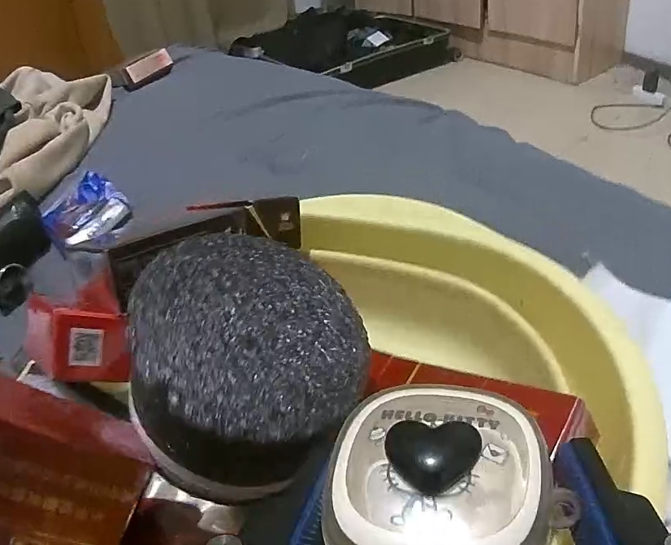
Query: From the camera's point of view, is the surface at x=346, y=201 more than 400mm away?
Result: no
Query: Give a pixel on the basin, and its distance along the optical axis in mm.
Result: x=526, y=296, 186mm
Query: What is the distance between the camera and the cream case seen at x=437, y=499? I need it in mm.
Result: about 91mm
Query: What is the distance between the camera and the surface at x=331, y=378? I need it in mm.
Result: about 138mm
